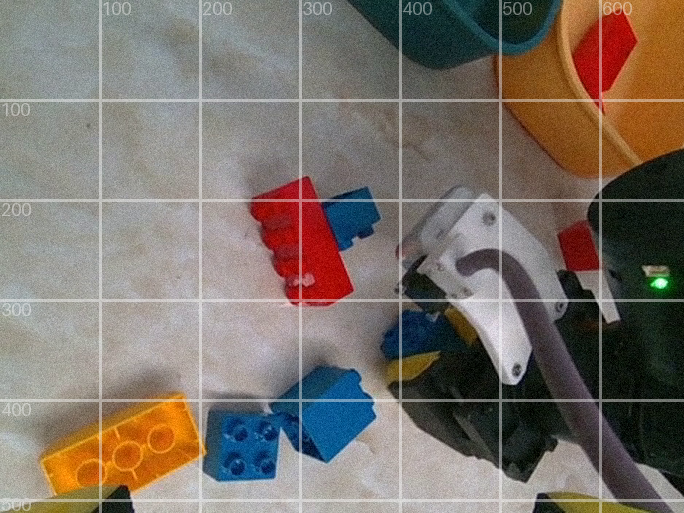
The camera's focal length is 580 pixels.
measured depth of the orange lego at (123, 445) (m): 0.248
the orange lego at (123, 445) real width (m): 0.034
